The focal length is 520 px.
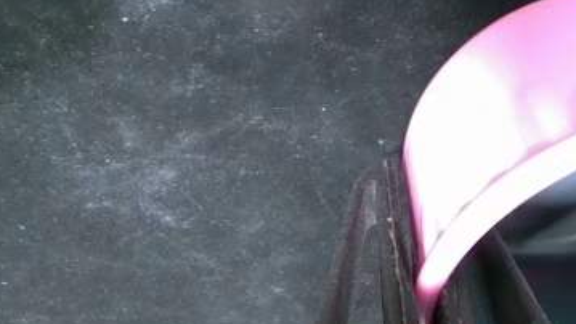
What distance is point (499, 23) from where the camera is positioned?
110mm

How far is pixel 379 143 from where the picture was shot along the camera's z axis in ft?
0.42

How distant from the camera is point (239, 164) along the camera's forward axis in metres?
0.13

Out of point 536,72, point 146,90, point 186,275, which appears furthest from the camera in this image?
point 186,275

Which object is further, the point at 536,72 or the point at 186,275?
the point at 186,275

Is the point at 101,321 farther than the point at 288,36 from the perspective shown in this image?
Yes

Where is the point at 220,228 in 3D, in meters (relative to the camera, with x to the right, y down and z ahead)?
(-0.017, 0.018, 0.140)

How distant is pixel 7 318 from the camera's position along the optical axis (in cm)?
15.3

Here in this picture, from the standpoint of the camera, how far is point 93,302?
151 millimetres

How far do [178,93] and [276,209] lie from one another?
3.8 centimetres

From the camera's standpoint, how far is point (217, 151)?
129mm

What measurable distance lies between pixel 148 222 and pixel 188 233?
0.01 meters

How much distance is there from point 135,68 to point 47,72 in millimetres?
18

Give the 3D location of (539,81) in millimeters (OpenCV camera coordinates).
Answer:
(35, -11, 69)

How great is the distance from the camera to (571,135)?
0.186ft

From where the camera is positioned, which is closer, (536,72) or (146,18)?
(536,72)

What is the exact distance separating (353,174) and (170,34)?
54 mm

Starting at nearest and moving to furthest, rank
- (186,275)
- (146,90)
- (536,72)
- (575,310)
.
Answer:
(536,72) < (575,310) < (146,90) < (186,275)

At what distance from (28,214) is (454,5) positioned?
0.370ft

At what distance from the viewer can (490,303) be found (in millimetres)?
71

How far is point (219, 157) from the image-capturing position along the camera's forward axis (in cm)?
13.0

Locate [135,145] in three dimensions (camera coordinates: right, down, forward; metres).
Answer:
(-0.035, -0.004, 0.128)

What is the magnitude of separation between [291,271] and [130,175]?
5.0 centimetres
